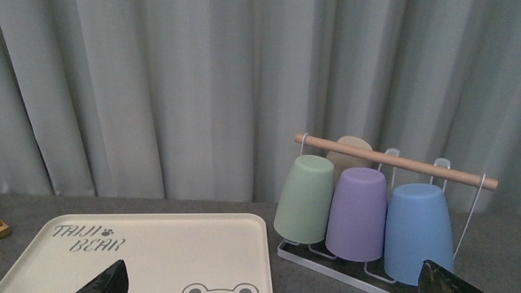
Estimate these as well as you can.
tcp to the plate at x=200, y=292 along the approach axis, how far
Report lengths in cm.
26.9
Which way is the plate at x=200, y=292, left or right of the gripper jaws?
left
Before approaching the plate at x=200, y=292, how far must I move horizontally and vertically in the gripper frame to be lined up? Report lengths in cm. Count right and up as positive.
(-6.0, -29.1)
